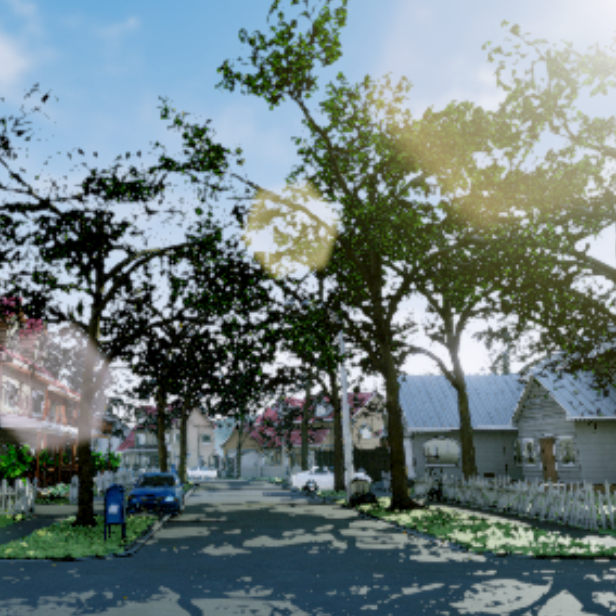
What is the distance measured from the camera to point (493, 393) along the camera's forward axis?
4410cm

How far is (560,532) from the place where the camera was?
18.3 metres

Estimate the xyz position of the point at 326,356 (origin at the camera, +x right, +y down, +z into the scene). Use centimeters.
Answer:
(37, 161, 2299)

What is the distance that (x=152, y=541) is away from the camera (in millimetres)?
16210

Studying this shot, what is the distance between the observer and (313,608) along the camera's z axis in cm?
895

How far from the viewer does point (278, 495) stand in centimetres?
3807

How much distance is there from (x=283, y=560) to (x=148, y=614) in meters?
5.13

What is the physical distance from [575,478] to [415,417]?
9.63 metres

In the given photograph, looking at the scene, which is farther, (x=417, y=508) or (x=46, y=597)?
(x=417, y=508)

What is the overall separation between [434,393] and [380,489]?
6553 millimetres

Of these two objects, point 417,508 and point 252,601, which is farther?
point 417,508

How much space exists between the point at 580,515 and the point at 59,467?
23611 millimetres

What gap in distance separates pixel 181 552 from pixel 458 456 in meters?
29.3

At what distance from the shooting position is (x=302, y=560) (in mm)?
13193

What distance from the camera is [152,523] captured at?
20397mm

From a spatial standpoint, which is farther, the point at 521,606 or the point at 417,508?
the point at 417,508

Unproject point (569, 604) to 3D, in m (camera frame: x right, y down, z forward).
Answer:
(3.19, 3.78, 9.63)

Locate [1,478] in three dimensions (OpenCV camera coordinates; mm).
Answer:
(-10072, 5592, 21266)

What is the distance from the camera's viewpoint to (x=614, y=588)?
10.8 metres

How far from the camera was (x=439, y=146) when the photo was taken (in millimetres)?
24741

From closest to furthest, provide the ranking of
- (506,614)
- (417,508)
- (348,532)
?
(506,614) < (348,532) < (417,508)

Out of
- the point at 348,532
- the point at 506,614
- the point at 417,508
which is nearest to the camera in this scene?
the point at 506,614

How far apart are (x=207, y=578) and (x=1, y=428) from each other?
22093 millimetres
